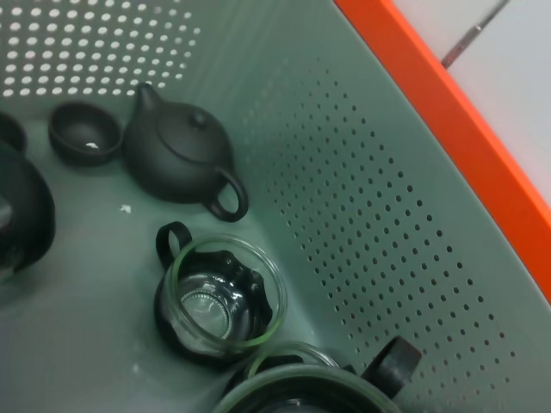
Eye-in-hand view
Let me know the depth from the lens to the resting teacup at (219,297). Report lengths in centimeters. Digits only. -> 34.7
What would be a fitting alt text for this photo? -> Dark pottery and glass cups with dark holders sit inside a bin with perforated sides.
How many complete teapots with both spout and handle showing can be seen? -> One
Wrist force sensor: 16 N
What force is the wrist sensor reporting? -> 16 N
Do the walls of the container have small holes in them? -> Yes, they do.
